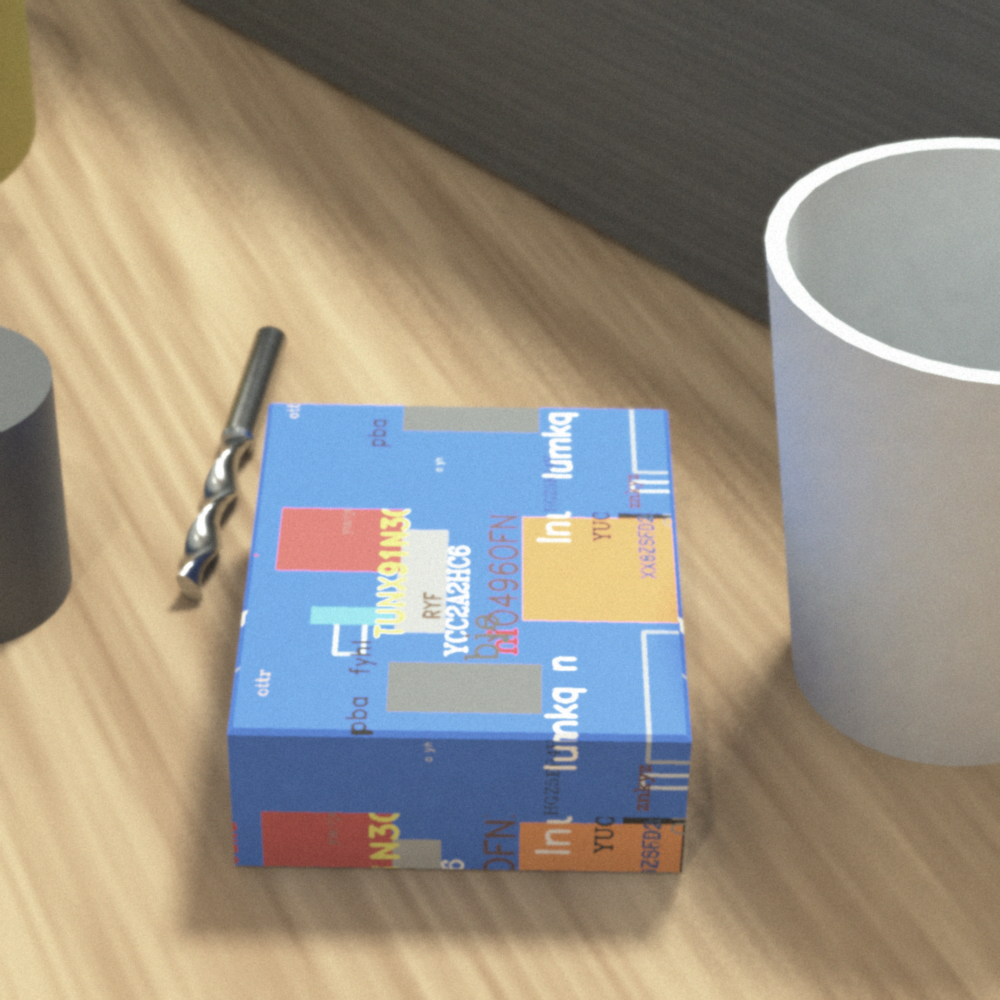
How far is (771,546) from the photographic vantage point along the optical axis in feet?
1.64

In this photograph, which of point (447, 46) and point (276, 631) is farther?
point (447, 46)

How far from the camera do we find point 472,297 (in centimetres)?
56.2

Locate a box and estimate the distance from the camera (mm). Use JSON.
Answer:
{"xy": [462, 643], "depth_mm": 431}

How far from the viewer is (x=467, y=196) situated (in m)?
0.59

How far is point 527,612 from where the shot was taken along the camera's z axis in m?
0.44

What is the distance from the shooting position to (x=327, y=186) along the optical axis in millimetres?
597

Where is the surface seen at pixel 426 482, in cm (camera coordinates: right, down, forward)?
(-1.2, -0.3, 46.4)

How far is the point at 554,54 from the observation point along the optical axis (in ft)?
1.86

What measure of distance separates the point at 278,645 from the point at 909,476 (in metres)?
0.10

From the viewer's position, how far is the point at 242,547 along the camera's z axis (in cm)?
49.6

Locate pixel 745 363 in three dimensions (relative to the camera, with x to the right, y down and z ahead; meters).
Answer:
(0.048, -0.027, 0.545)

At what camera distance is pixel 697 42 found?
1.751 ft

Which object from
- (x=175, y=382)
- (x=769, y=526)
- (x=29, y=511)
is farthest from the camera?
(x=175, y=382)

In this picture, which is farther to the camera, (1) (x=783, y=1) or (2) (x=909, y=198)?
(1) (x=783, y=1)

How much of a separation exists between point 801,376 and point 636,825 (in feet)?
0.24

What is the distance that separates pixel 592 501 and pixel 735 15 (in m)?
0.11

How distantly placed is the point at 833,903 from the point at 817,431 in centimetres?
7.3
